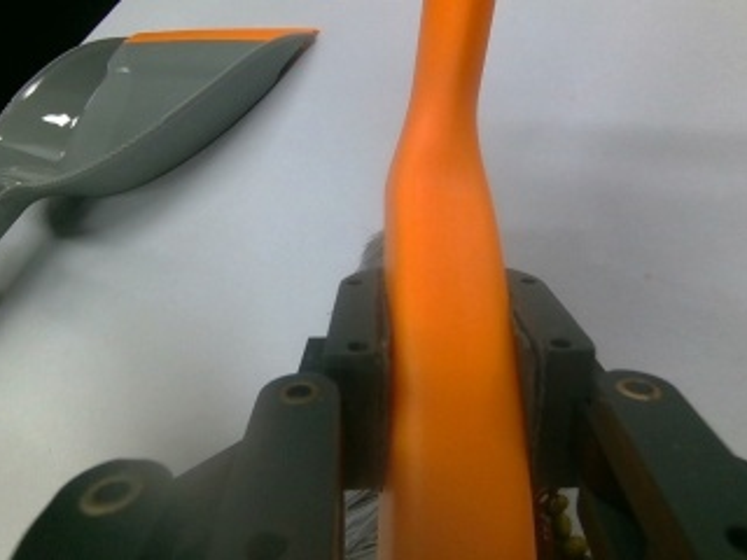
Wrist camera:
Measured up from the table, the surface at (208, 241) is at 0.0 inches.
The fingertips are 1.5 inches off the table.
